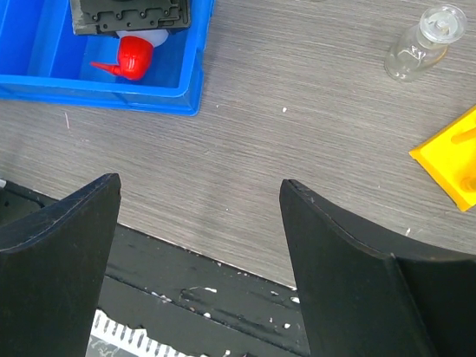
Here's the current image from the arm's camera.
If the image is given a quarter turn counterclockwise, would the red cap at (135, 53) end up below or above the bottle at (422, 45)?
=> below
Suppose a toy car drives from the blue bin at (17, 61) straight to the photo's right side. Does it have to cross the middle of the photo?
=> yes
For someone facing the camera, would it be right to tell them the bottle at (422, 45) is on their right compared to the red cap at (135, 53)?
=> no
